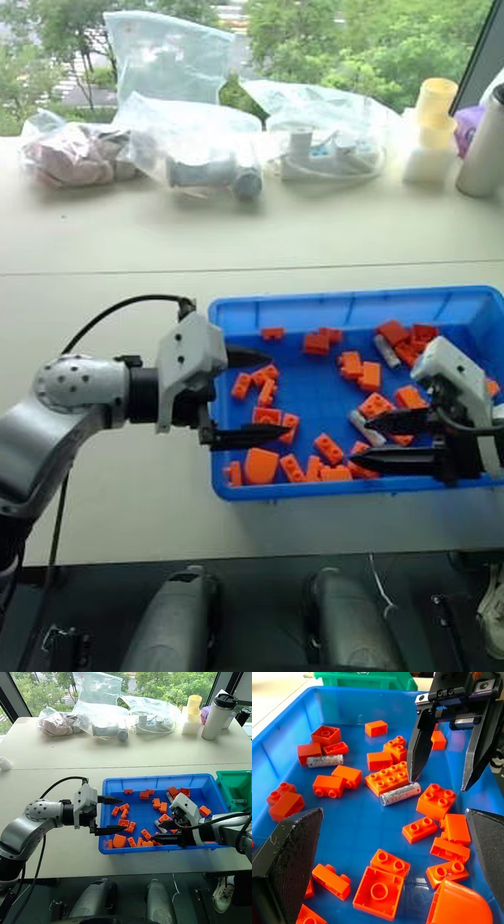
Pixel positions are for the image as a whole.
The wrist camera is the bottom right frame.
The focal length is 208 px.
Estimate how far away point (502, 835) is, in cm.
7.2
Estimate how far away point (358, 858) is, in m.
0.184
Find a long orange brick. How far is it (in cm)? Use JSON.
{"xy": [387, 777], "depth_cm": 24.4}
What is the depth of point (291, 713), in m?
0.269
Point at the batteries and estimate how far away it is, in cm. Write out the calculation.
Location: (400, 793)
Edges: (381, 800), (420, 787)
Size in the image = √((420 - 381)² + (800 - 787)²) = 41 px
True size ≈ 4.8 cm
Depth = focal length × true size / size in the image = 208 × 4.8 / 41 = 24.4 cm
